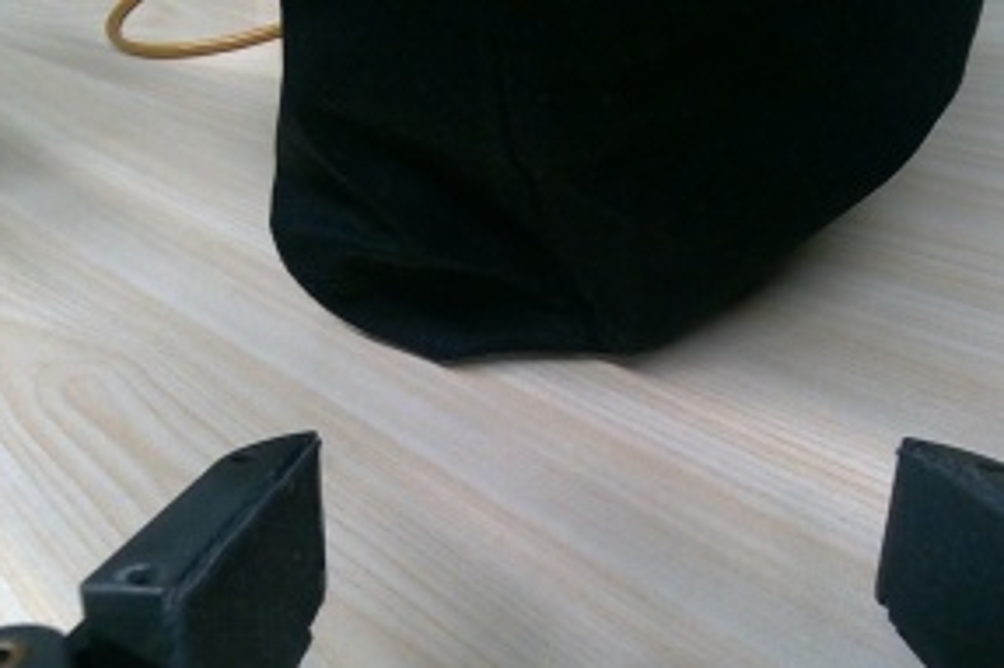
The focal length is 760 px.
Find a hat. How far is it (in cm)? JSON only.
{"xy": [610, 159], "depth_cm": 14.1}
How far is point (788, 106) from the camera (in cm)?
14.5
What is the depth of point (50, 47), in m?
0.41
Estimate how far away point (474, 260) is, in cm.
16.6
